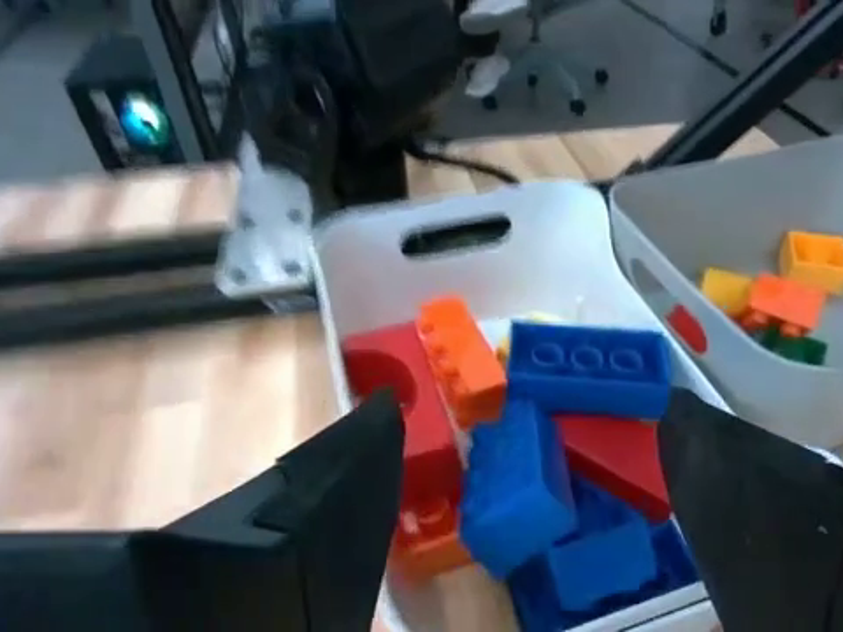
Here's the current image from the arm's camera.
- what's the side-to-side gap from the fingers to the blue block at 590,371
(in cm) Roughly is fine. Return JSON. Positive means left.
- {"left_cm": -3}
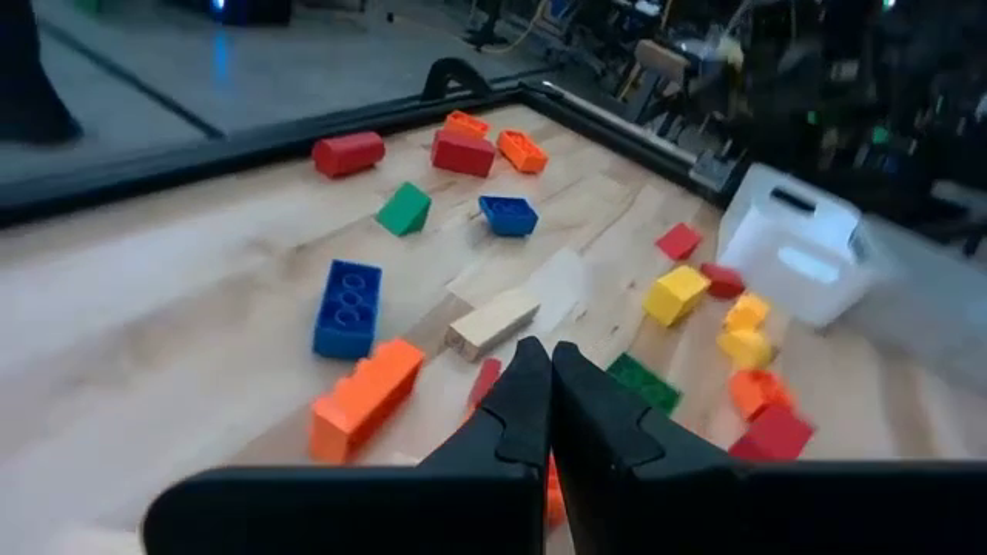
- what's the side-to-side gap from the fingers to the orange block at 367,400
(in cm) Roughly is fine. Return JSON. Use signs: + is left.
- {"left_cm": 7}
